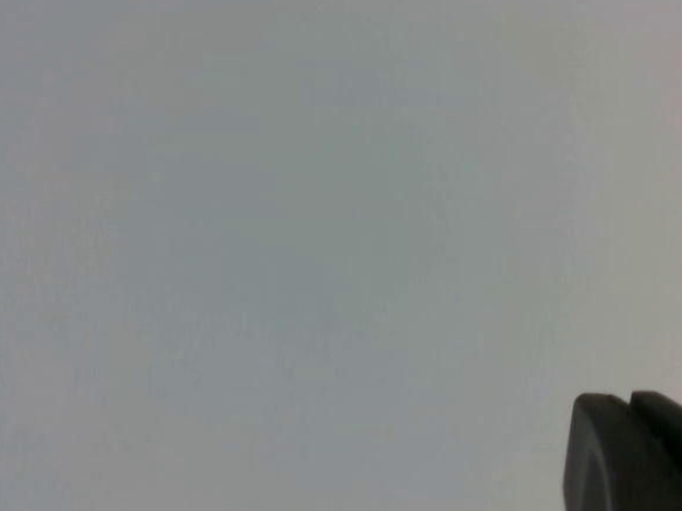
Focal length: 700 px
[request] What's the camera depth reading for the surface at (x=392, y=23)? [centimeters]
[reply] Looking through the camera, the surface at (x=392, y=23) is about 43.3cm away.
[request] Give the 3D distance separating the surface at (x=401, y=56) and the surface at (x=518, y=332). [centimeters]
[reply] As the crow flies, the surface at (x=401, y=56) to the surface at (x=518, y=332) is 19.5cm.
[request] camera to the surface at (x=518, y=332) distance pls
[centimeters]
[reply] Looking through the camera, the surface at (x=518, y=332) is about 46.4cm away.
[request] At what distance from the camera does the surface at (x=336, y=111) appear? [centimeters]
[reply] The camera is separated from the surface at (x=336, y=111) by 44.0cm.
